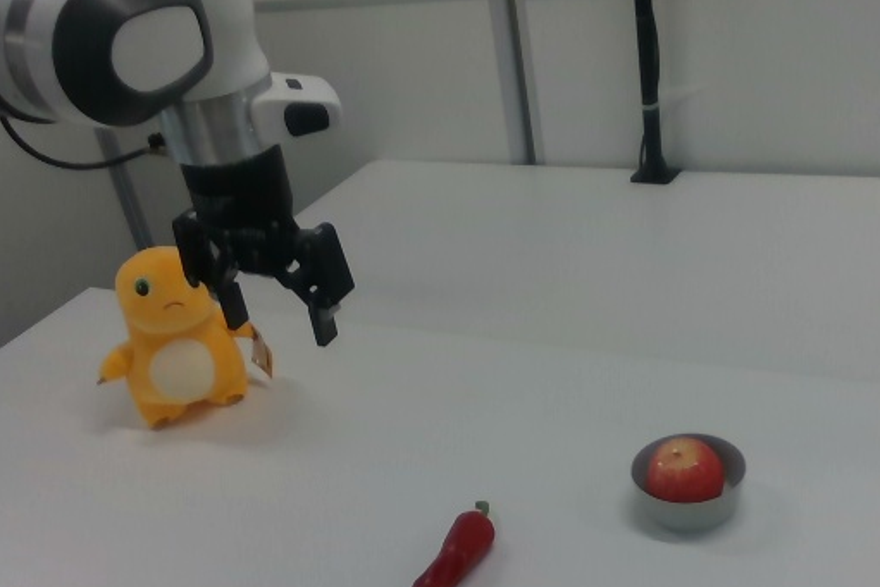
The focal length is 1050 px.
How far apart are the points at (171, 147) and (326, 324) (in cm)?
18.0
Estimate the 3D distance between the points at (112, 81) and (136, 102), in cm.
2.1
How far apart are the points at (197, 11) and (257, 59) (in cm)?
7.2
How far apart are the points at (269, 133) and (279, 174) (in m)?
0.043
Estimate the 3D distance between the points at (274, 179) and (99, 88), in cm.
17.0
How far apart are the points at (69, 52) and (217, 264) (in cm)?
24.6
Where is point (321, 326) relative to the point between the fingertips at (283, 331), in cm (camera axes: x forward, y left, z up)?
-3.6, -3.8, 0.2
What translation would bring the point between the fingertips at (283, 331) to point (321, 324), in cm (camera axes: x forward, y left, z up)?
-3.7, -3.8, 0.3
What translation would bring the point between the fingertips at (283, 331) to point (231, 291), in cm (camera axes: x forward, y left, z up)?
-0.1, 4.3, 3.3
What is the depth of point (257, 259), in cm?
81.4
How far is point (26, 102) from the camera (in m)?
0.657
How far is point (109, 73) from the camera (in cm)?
62.8
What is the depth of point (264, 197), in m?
0.779
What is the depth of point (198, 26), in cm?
67.0
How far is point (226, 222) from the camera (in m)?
0.781
